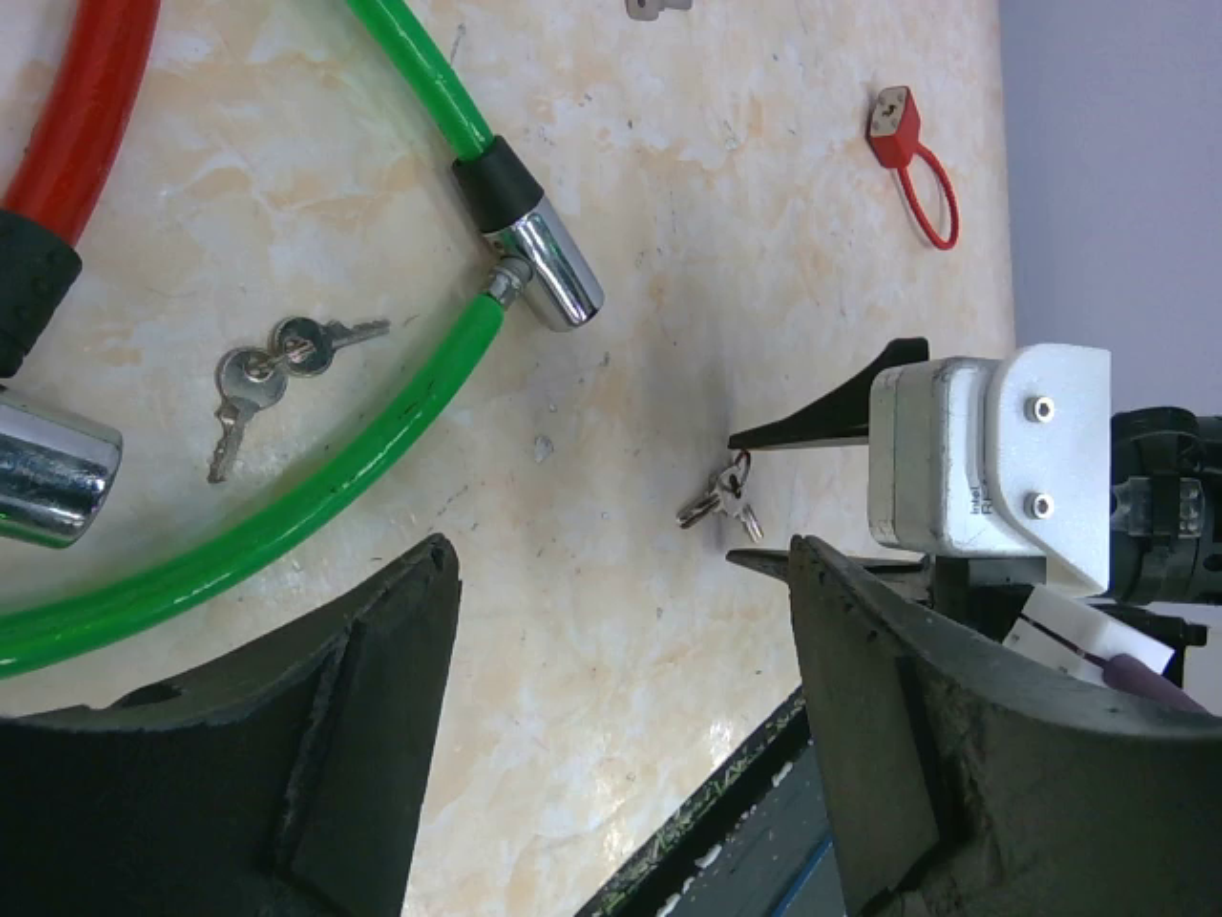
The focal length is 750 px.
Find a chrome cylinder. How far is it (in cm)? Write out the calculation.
Pixel: (62, 457)
Opposite edges: (61, 411), (61, 547)
Span in the image = 547 - 411 = 136 px
True span ≈ 2.4 cm
Depth = focal length * true span / span in the image = 750 * 2.4 / 136 = 13.2 cm
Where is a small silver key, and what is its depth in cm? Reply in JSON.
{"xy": [302, 348], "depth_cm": 17.5}
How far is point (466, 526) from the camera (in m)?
0.223
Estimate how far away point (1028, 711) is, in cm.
6.6
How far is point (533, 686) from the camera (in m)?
0.246
